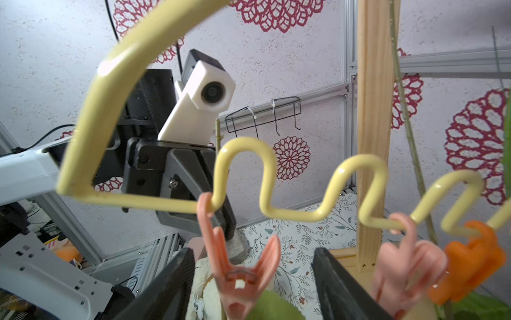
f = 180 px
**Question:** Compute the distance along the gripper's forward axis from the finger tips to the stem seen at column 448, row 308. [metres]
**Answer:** 0.008 metres

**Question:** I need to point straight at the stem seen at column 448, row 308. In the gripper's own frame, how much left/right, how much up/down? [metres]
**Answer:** right by 0.139 metres; down by 0.060 metres

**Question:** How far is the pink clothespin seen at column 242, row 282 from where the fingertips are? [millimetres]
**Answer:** 13 millimetres

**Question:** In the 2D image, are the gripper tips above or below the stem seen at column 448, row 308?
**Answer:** above

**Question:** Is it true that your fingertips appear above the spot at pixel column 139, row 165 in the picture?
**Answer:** no

